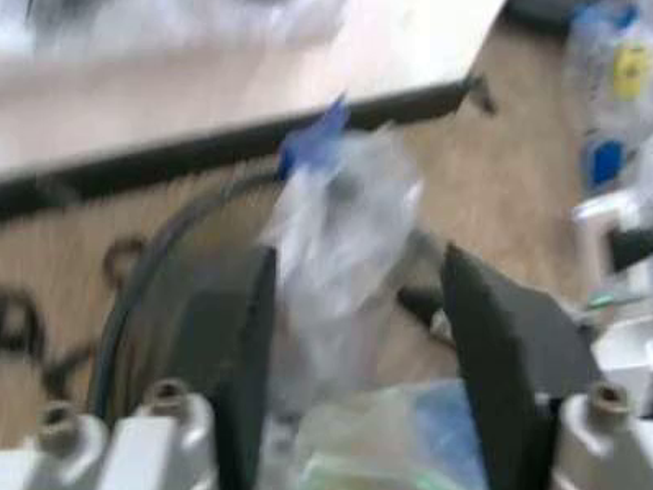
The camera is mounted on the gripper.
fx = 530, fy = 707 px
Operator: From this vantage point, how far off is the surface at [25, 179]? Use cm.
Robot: 52.7 centimetres
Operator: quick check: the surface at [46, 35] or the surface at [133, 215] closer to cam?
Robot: The surface at [46, 35]
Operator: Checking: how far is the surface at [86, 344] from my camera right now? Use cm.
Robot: 52.6 centimetres
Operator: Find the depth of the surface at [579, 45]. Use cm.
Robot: 96.8 centimetres
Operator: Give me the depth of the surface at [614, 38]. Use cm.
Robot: 90.9 centimetres
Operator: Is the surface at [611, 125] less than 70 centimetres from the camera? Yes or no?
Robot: No
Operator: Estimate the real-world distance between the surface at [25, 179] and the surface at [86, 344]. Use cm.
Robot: 13.6 centimetres
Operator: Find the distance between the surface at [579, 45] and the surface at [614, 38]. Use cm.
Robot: 6.6 centimetres
